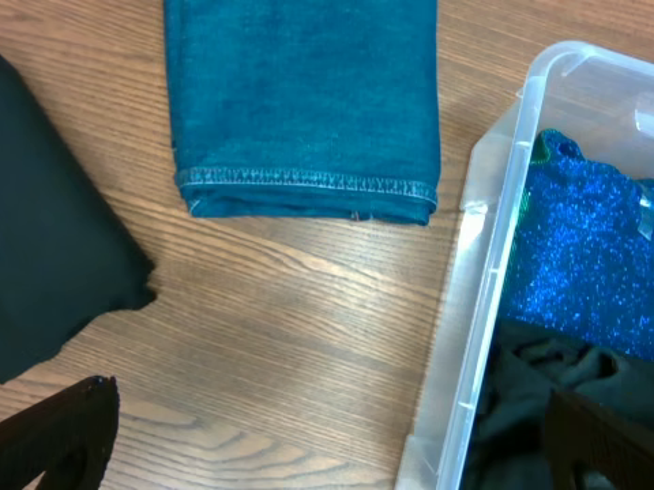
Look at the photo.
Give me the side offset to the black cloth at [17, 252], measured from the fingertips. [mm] The lateral offset of the black cloth at [17, 252] from the gripper fingertips is 233 mm to the left.
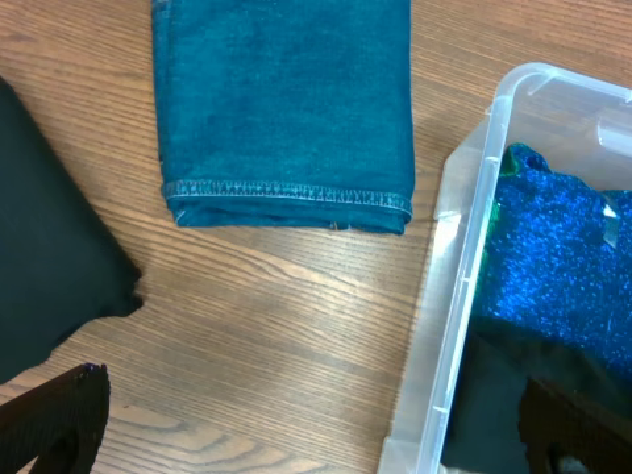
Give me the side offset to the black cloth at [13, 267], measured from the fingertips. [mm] The lateral offset of the black cloth at [13, 267] from the gripper fingertips is 233 mm to the left.
